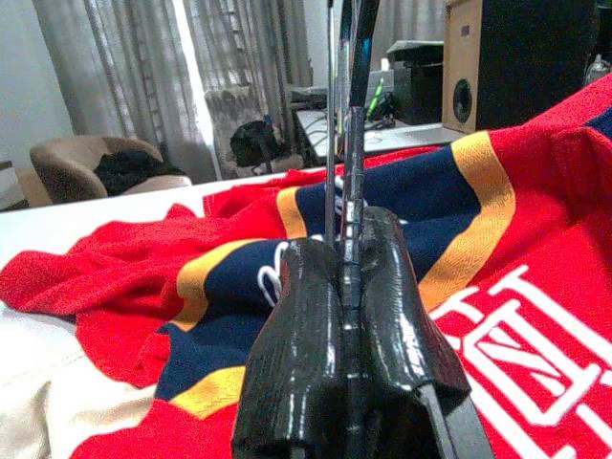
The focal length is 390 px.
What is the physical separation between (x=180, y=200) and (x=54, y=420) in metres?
0.51

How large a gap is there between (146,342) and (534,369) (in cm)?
19.7

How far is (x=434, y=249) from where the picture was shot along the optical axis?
20.5 cm

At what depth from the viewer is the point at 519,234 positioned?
0.622 ft

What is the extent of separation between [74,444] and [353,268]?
167 millimetres

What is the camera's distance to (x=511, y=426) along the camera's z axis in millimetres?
132

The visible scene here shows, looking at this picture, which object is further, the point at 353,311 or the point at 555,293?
the point at 555,293

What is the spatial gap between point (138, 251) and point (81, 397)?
5.39 inches

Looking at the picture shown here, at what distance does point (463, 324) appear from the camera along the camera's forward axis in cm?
17.0

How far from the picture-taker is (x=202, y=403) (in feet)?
0.53

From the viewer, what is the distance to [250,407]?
0.197 feet

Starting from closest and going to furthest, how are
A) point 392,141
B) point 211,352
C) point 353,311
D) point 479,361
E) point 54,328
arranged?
point 353,311 < point 479,361 < point 211,352 < point 54,328 < point 392,141

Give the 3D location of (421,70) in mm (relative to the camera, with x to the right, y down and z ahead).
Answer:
(323, -453, 1121)

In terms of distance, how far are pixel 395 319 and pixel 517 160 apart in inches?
6.51

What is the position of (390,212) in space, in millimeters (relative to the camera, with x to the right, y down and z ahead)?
(19, -4, 92)

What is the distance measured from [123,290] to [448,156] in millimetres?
232

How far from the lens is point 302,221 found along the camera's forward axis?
0.27 metres

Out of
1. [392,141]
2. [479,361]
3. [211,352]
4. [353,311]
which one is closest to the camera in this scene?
[353,311]

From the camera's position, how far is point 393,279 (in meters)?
0.07

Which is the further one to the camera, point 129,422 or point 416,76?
point 416,76

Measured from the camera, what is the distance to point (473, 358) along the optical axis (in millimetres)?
155

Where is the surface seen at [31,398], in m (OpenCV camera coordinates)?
(-0.143, 0.088, 0.203)
